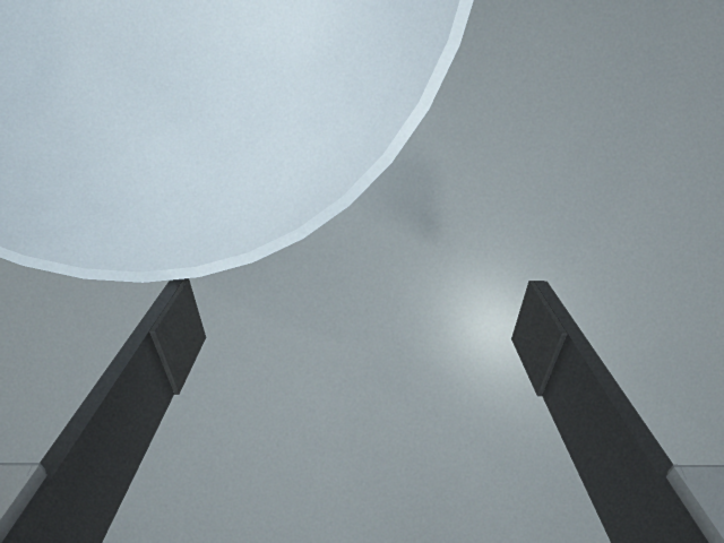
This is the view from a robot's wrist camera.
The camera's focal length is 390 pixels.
which way to nudge the arm for the spot at pixel column 396, row 444, left or right
Answer in a sentence.
=> Relative to the end effector, the spot at pixel column 396, row 444 falls on the right.
Identify the one nearer the gripper fingertips: the spot at pixel column 118, row 339 or the spot at pixel column 506, row 531. Answer in a sentence.
=> Among the spot at pixel column 118, row 339 and the spot at pixel column 506, row 531, the end effector's fingertips are closer to the spot at pixel column 118, row 339.
